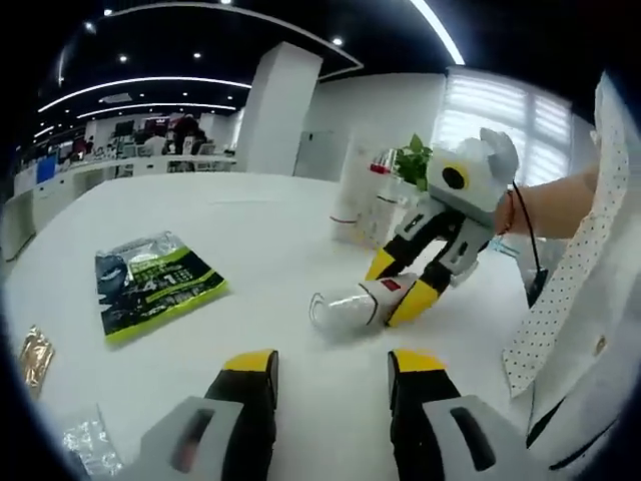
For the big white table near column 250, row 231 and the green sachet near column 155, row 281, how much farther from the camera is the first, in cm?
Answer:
15.5 centimetres
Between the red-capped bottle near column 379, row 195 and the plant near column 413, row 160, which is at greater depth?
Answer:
the plant
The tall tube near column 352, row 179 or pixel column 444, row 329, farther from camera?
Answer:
the tall tube near column 352, row 179
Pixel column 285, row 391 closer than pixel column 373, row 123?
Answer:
yes
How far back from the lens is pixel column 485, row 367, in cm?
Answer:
13.4 centimetres
